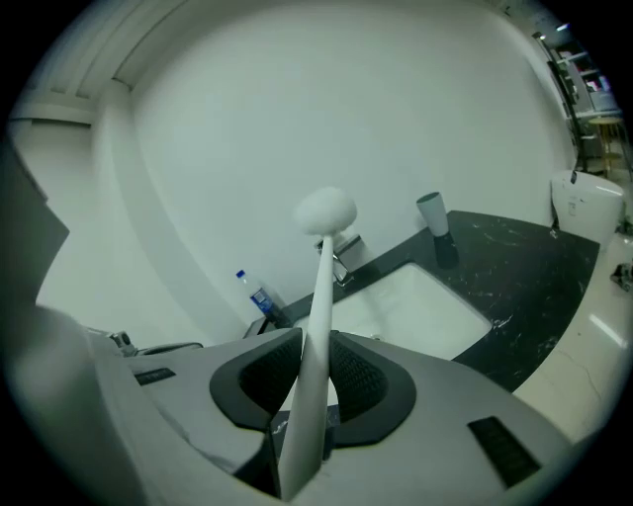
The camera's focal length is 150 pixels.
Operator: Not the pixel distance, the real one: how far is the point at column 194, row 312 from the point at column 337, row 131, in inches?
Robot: around 38.3 in
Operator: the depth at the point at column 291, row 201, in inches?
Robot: around 22.7 in
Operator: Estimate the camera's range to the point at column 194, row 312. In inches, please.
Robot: around 21.0 in
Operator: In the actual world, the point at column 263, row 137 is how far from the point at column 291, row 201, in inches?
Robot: around 11.5 in
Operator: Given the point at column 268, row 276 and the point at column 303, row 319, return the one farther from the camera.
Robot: the point at column 268, row 276
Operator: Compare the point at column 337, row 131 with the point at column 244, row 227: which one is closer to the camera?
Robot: the point at column 337, row 131
